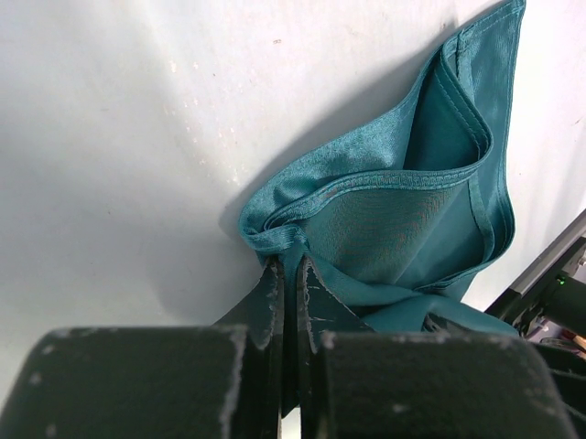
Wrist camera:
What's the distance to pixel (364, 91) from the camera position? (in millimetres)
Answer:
149 mm
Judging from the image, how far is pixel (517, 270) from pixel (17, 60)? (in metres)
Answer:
0.434 m
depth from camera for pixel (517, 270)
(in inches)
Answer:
15.0 in
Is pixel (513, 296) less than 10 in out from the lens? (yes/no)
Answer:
no
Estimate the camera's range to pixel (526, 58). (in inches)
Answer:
8.6 in
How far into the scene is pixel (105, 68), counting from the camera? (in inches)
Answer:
3.6 in
